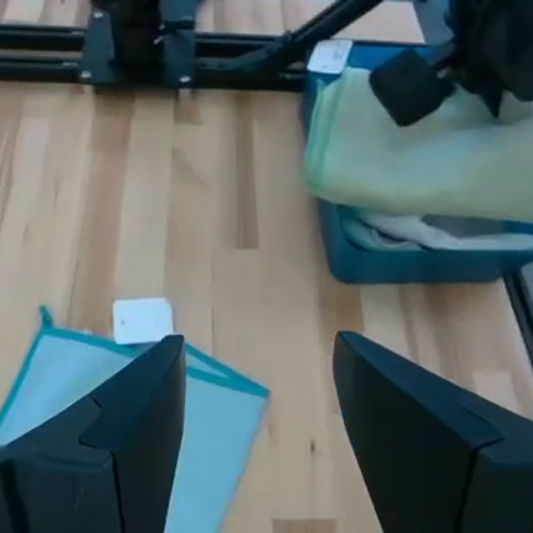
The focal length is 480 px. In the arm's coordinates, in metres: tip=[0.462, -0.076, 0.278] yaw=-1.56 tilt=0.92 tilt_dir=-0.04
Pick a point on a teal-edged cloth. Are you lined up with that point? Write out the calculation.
Teal-edged cloth: at (71, 361)
Where the gripper would land if lowered vertically: (203, 507)
Offset right in the picture ≈ -0.108 m
Offset up in the picture ≈ 0.105 m
Picture right, in the arm's axes = (cos(yaw), sin(yaw)) = (cos(-1.56), sin(-1.56)) = (0.011, -1.000)
Picture up, in the arm's axes = (-sin(yaw), cos(yaw)) = (1.000, 0.011)
Move = offset right × picture right + offset up × picture up = -0.108 × (0.011, -1.000) + 0.105 × (1.000, 0.011) = (0.104, 0.109) m
New position = tip + move = (0.462, -0.076) + (0.104, 0.109) = (0.566, 0.033) m
Length of the move = √(0.104² + 0.109²) = 0.151 m
Lined up (within 0.02 m)? 0.151 ≥ 0.02, so no
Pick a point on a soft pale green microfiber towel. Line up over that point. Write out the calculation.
Soft pale green microfiber towel: at (456, 165)
Where the gripper would land if lowered vertically: (203, 507)
Offset right in the picture ≈ 0.192 m
Offset up in the picture ≈ 0.230 m
Picture right, in the arm's axes = (cos(yaw), sin(yaw)) = (cos(-1.56), sin(-1.56)) = (0.011, -1.000)
Picture up, in the arm's axes = (-sin(yaw), cos(yaw)) = (1.000, 0.011)
Move = offset right × picture right + offset up × picture up = 0.192 × (0.011, -1.000) + 0.230 × (1.000, 0.011) = (0.232, -0.189) m
New position = tip + move = (0.462, -0.076) + (0.232, -0.189) = (0.694, -0.265) m
Length of the move = √(0.232² + (-0.189)²) = 0.299 m
Lined up before the move (within 0.02 m)? 0.299 ≥ 0.02, so no
